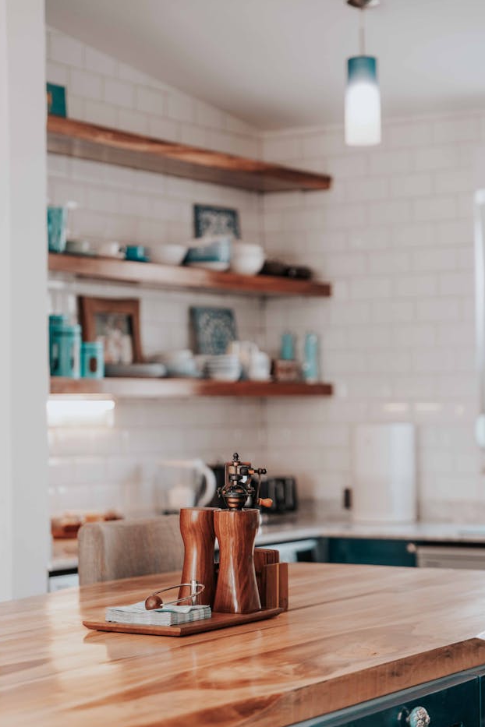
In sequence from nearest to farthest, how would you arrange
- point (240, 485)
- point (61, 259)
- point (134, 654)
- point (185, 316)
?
1. point (134, 654)
2. point (240, 485)
3. point (61, 259)
4. point (185, 316)

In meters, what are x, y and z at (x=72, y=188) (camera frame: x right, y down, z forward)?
(-0.69, -0.71, 4.95)

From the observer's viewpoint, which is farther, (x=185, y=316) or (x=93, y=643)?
(x=185, y=316)

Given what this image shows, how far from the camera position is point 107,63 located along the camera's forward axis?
5.13 m

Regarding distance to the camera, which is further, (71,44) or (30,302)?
(71,44)

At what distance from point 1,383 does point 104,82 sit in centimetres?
191

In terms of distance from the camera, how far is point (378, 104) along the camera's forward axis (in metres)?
4.04

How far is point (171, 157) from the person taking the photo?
5.05 meters

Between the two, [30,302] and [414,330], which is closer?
[30,302]

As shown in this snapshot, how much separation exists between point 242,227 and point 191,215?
0.43 meters

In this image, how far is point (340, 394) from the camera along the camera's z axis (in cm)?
588

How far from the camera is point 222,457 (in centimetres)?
576

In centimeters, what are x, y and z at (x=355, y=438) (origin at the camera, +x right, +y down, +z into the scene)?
(51, 34, 550)

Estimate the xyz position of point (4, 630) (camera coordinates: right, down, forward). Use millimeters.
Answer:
(-425, 478, 2157)

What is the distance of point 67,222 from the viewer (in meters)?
4.93

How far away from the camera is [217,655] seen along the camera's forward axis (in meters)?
1.87

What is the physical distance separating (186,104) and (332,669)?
417cm

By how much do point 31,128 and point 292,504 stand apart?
8.47 ft

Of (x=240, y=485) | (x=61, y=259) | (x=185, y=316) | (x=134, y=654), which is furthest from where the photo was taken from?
(x=185, y=316)

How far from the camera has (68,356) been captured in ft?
14.5

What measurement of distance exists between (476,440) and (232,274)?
134cm

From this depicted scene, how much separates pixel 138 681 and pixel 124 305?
352 cm

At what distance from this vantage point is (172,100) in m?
5.51
